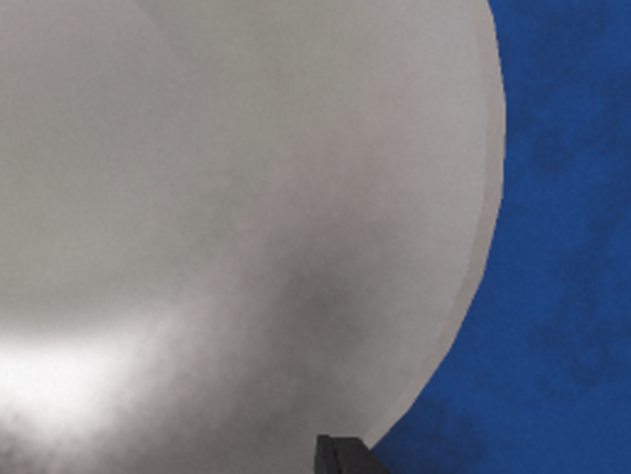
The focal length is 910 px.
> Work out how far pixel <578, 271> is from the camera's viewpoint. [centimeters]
22.0 centimeters
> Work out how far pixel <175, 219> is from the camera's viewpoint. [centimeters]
19.5 centimeters
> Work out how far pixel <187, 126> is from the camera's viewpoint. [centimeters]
18.6 centimeters
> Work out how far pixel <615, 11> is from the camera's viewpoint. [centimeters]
19.3 centimeters
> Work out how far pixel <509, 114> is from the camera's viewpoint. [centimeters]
20.0 centimeters
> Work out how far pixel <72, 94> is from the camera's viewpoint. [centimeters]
18.0 centimeters
